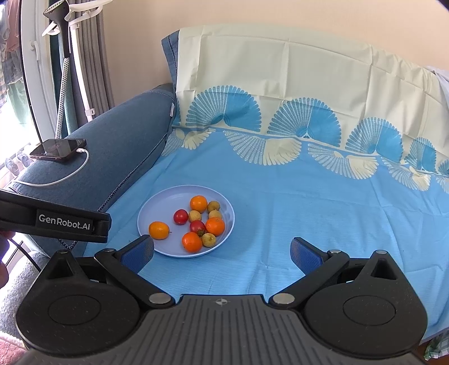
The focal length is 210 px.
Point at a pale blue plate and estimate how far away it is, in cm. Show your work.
Position in the image: (157, 207)
Endpoints: (136, 221), (235, 221)
Apparent span = 235 - 136 = 99 px
Actual span ≈ 19.4 cm
Distance = focal length · actual span / apparent span = 210 · 19.4 / 99 = 41.2 cm
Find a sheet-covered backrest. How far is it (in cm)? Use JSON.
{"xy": [280, 84], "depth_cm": 61.9}
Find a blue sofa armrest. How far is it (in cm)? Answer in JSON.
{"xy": [112, 146], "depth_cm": 43.3}
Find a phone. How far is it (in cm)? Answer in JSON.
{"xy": [58, 149], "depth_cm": 33.6}
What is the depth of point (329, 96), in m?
0.604
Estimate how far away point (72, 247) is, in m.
0.305
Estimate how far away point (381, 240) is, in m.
0.364
